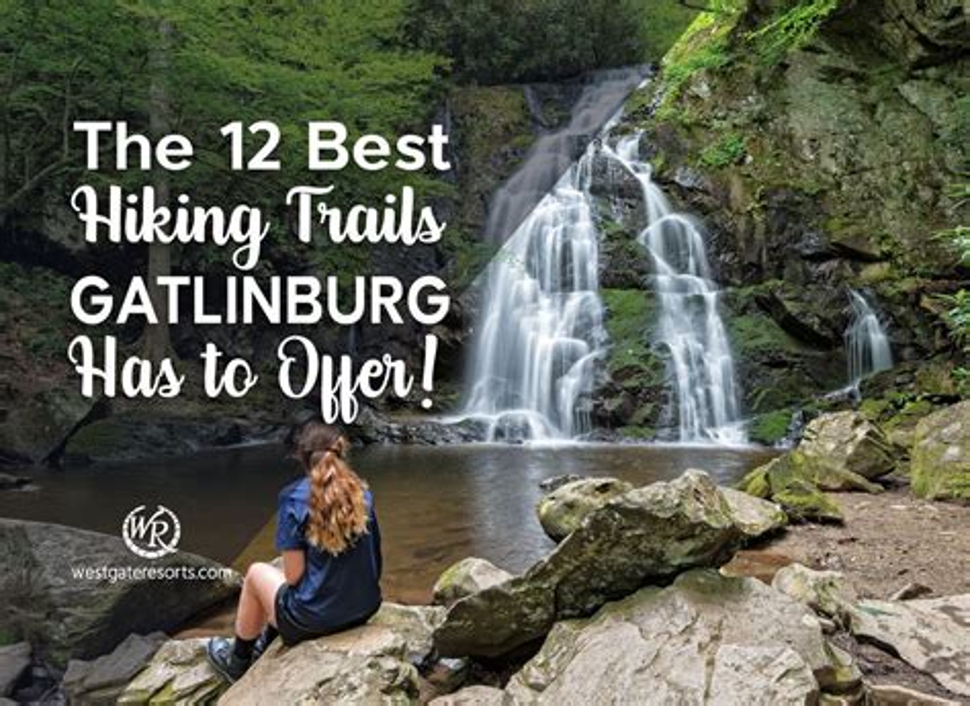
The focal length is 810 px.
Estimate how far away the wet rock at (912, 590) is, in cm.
425.0
